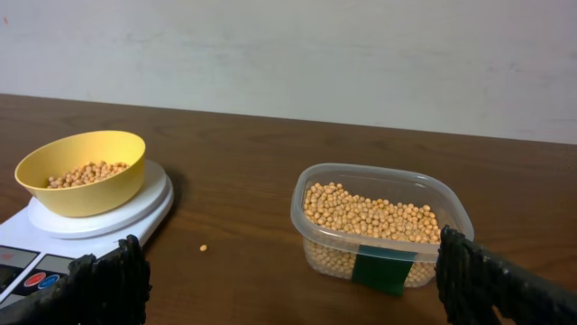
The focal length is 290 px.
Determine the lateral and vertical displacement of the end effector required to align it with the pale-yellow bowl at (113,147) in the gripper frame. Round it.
Move 21 cm left and 6 cm down.
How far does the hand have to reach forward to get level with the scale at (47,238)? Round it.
Around 16 cm forward.
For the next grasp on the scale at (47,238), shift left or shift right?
Left, judging by the image.
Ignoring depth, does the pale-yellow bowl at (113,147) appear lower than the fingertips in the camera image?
No.
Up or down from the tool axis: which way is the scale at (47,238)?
Move down.
